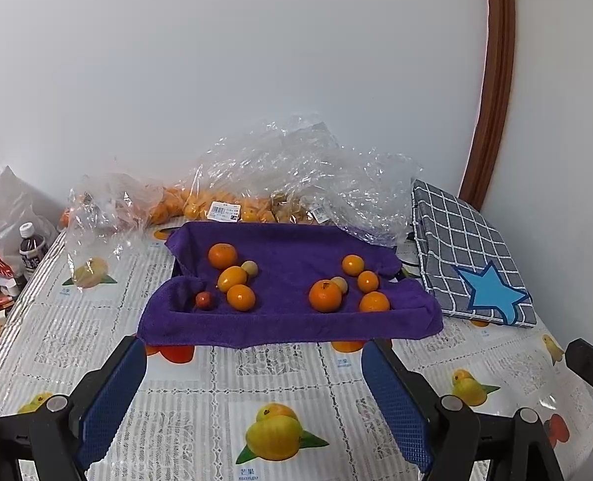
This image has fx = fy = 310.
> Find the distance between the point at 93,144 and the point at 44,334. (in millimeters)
Roughly 425 millimeters.
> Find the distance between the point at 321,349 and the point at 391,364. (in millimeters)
Roughly 265 millimeters.
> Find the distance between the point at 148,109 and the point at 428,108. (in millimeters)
Roughly 623 millimeters.
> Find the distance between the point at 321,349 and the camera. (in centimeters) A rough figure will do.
The camera is 35 centimeters from the point at 321,349.
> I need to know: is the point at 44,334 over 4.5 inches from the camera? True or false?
True.
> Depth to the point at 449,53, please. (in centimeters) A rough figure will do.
Depth: 57 centimeters.
